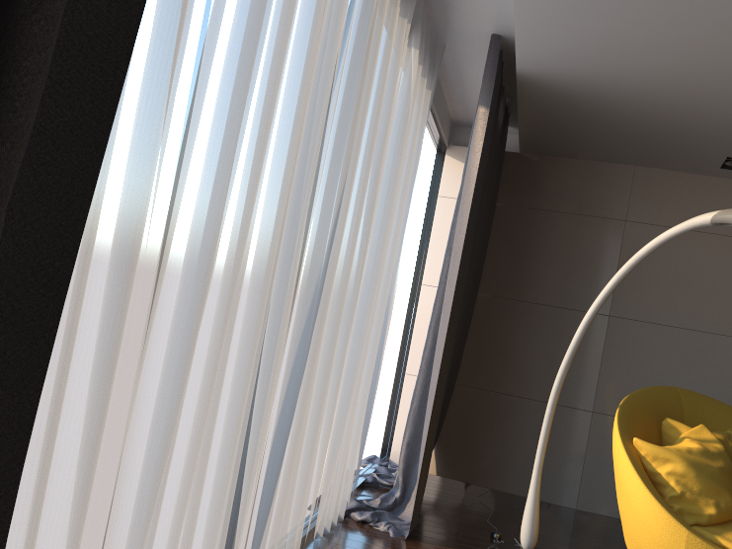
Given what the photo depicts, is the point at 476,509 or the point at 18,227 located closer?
the point at 18,227

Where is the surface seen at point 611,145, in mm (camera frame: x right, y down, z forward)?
(1644, -865, 5688)

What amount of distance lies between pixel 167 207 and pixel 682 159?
464 centimetres

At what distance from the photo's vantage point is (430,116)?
5.74 meters

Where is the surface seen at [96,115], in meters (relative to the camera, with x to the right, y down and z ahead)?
(-0.34, -0.20, 1.14)

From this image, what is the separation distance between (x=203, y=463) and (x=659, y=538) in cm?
231

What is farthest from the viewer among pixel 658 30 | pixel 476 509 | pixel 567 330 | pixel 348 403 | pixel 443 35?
pixel 567 330

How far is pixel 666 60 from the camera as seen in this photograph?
154 inches

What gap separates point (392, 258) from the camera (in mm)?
4614

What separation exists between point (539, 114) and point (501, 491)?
8.99 ft

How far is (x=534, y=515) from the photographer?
429cm

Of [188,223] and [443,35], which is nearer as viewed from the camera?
[188,223]

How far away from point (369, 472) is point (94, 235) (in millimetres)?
4631

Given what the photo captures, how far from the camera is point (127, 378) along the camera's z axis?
178cm

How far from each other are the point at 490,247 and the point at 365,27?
357 centimetres

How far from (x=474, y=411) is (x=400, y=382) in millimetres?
675

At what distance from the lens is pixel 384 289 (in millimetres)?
4603

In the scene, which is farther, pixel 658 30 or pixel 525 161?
pixel 525 161

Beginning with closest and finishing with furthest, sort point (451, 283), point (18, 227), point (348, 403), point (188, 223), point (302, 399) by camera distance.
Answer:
point (18, 227) < point (188, 223) < point (302, 399) < point (348, 403) < point (451, 283)

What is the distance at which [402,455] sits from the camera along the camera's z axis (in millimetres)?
4826

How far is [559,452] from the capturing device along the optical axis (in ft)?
20.0

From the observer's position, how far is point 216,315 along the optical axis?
7.15 ft

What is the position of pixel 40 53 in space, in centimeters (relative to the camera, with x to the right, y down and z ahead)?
(-33, -23, 95)
